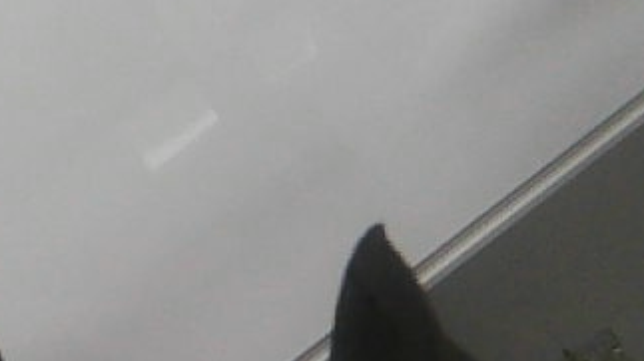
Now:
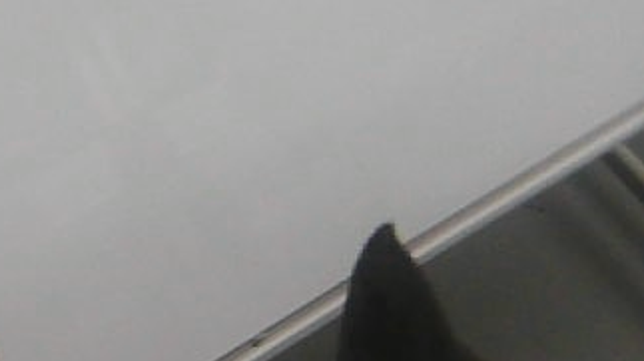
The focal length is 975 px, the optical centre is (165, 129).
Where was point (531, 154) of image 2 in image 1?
out of view
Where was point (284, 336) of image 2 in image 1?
hidden
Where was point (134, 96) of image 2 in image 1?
[245, 66]
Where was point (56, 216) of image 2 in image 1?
[181, 195]
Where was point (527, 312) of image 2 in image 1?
[640, 199]
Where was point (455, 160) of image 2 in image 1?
[578, 80]
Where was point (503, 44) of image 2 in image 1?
out of view
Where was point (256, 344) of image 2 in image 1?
hidden
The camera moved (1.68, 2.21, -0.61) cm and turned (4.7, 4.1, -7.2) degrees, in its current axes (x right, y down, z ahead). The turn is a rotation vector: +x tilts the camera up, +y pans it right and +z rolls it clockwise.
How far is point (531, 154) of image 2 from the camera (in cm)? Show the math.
Match in image 1: out of view, so can't triangulate
Estimated depth ≈ 50.2 cm
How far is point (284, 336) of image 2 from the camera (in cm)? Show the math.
Match in image 1: hidden, so can't triangulate
Estimated depth ≈ 46.7 cm
